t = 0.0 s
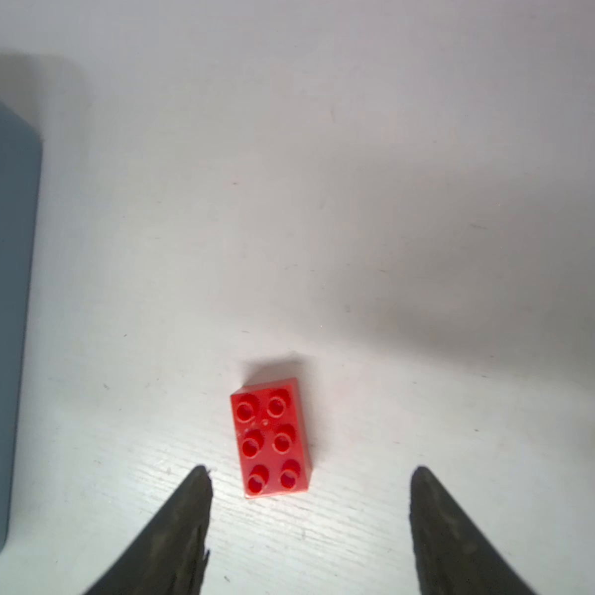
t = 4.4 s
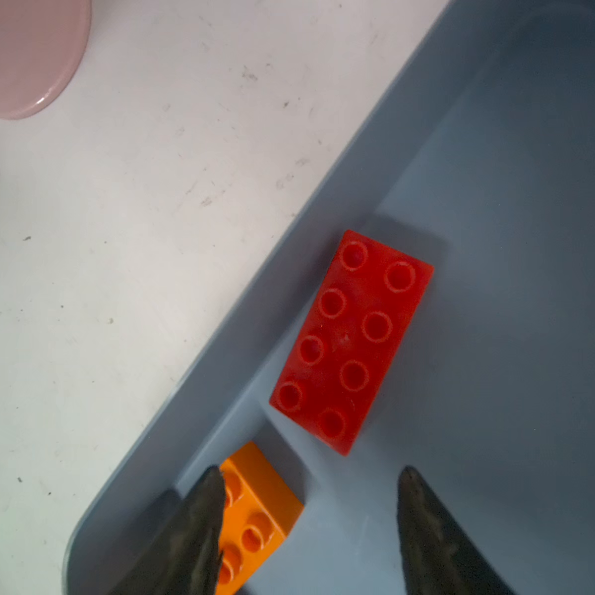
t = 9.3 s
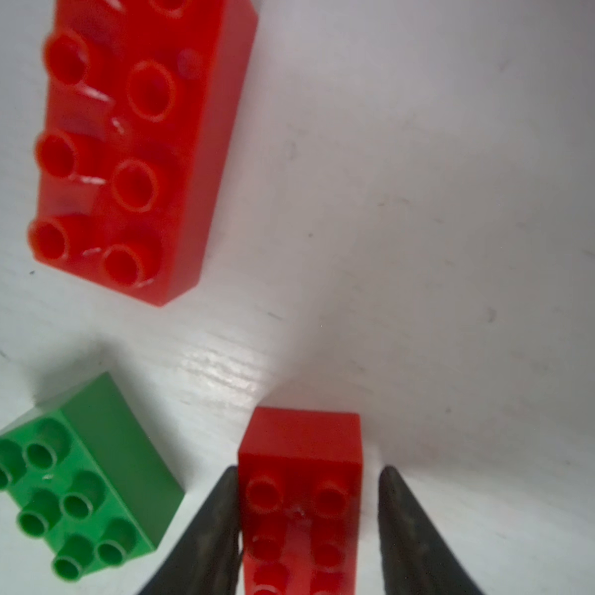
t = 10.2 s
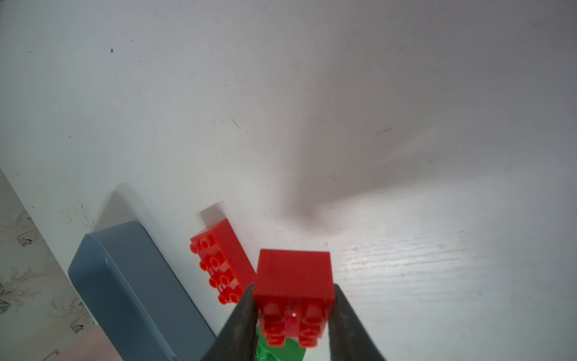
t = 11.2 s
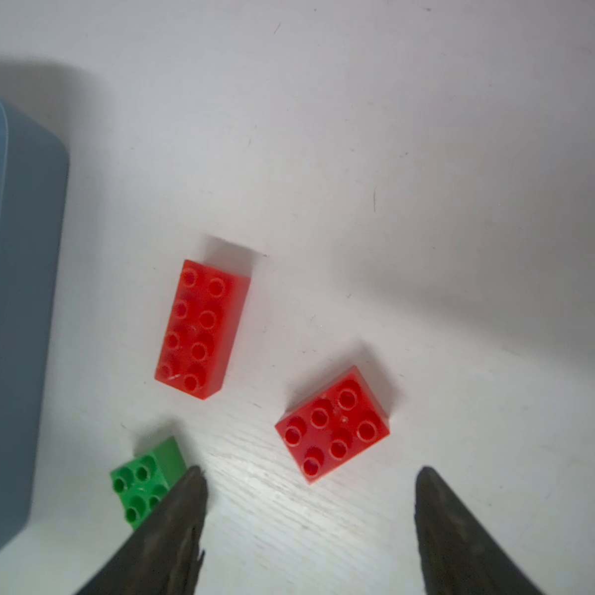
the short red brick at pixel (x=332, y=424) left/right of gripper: right
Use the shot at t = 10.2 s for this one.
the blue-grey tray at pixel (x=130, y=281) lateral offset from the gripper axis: 165 mm left
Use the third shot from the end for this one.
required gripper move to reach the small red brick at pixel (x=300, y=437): 2 mm left, 18 mm up, 0 mm forward
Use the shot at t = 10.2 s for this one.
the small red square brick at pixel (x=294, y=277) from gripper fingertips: 20 mm
